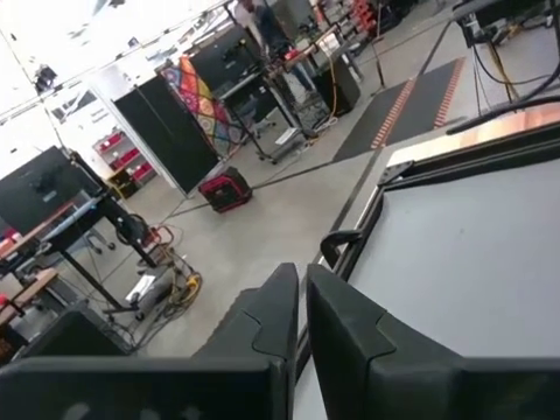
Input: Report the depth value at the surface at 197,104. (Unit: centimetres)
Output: 522.2 cm.
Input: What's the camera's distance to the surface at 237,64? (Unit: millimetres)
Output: 3977 mm.
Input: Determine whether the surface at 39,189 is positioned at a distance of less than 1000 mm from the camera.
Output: No.
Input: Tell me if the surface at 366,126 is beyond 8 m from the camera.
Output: No.
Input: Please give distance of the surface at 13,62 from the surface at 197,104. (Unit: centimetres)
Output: 229.0 cm.
